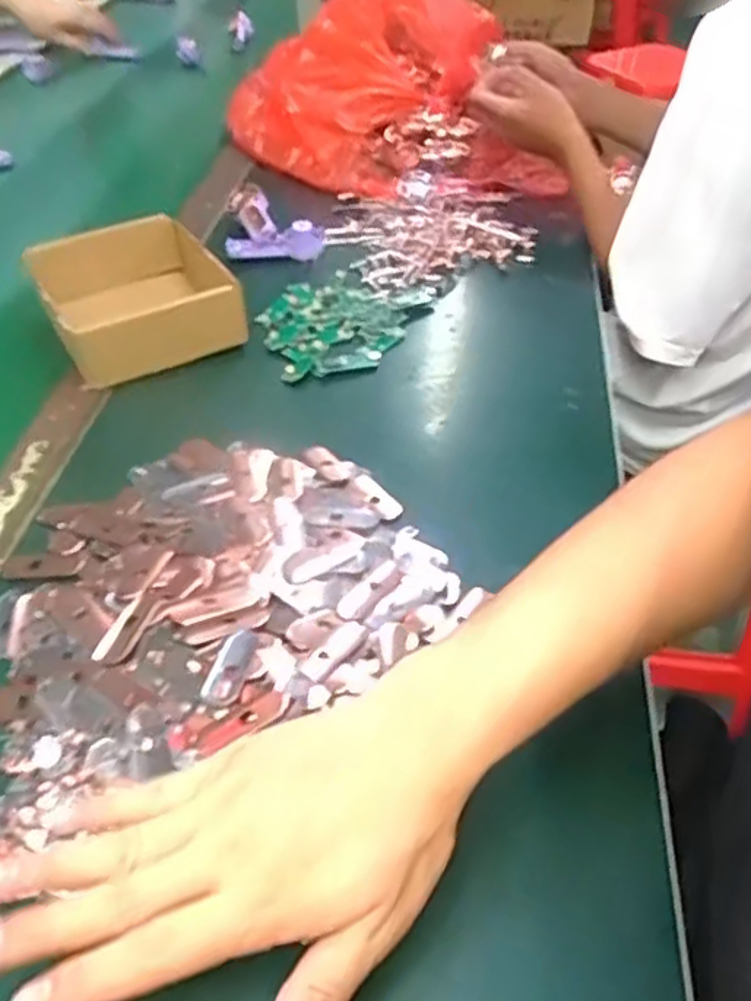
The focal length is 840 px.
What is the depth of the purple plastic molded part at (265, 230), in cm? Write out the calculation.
Edges: (225, 242), (327, 242)
Real size ≈ 10.3 cm
Apparent size = 327 − 225 = 102 px
Depth = focal length × real size / apparent size = 840 × 10.3 / 102 = 84.8 cm
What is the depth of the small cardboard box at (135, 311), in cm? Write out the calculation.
Edges: (51, 322), (228, 269)
Real size ≈ 15.9 cm
Apparent size = √((228 − 51)² + (322 − 269)²) = 185 px
Depth = focal length × real size / apparent size = 840 × 15.9 / 185 = 72.2 cm
